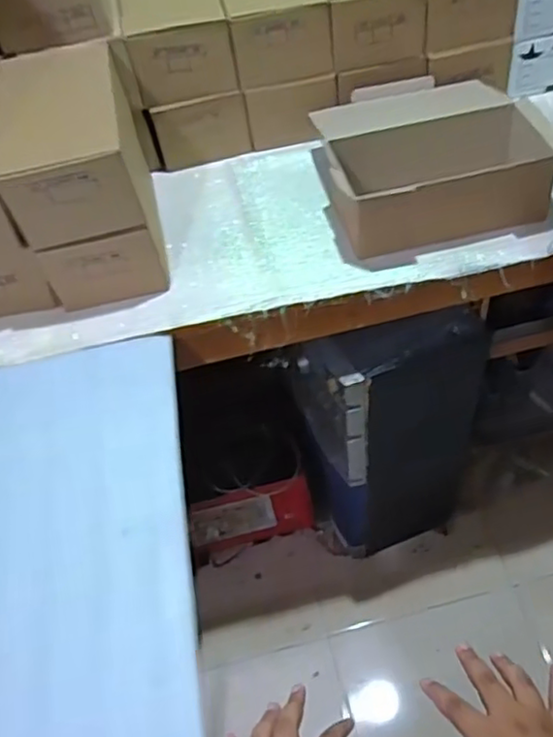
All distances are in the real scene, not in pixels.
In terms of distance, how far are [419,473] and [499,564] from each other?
357 millimetres

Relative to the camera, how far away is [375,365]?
95.0cm

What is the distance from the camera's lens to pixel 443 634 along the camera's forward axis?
127.2cm

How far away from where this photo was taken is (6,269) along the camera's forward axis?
84.6 cm

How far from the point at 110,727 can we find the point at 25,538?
213mm

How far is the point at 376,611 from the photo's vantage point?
1329mm

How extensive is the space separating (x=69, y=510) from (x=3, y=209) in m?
0.355

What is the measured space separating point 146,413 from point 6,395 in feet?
0.589

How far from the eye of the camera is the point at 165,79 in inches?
39.36

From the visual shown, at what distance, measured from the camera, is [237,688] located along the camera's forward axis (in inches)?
48.26

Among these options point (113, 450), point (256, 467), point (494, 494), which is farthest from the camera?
point (494, 494)

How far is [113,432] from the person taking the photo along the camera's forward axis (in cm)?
73.9

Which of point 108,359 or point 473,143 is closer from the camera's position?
point 108,359

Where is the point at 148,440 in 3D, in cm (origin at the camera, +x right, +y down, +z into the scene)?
(-13.8, 8.2, 72.8)

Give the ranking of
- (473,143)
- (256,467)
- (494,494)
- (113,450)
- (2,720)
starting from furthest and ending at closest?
(494,494) > (256,467) > (473,143) > (113,450) > (2,720)

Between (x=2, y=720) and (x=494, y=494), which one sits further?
(x=494, y=494)

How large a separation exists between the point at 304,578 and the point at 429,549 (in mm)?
287

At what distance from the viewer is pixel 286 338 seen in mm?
878

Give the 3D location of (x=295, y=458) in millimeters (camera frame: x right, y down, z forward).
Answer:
(40, 184, 1297)

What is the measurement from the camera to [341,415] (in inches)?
39.32

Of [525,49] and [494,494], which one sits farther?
[494,494]

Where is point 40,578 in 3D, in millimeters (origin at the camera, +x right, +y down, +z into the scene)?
(-225, 204, 630)

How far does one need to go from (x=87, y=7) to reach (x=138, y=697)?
0.839 metres
